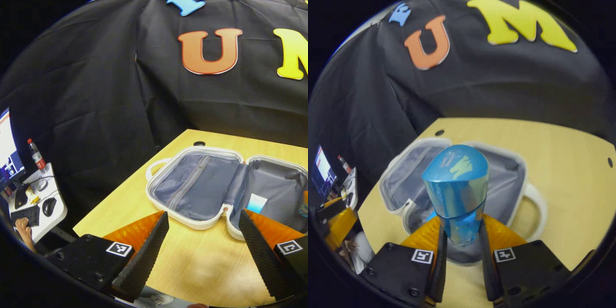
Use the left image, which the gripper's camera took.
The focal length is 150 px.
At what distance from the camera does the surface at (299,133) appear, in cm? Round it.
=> 37 cm
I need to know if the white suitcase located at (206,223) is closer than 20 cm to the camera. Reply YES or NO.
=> NO
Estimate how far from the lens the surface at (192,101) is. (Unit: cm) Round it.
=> 63 cm
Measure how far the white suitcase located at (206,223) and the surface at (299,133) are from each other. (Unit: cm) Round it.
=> 58 cm
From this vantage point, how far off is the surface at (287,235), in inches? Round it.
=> 2 in
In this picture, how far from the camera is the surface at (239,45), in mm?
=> 346 mm
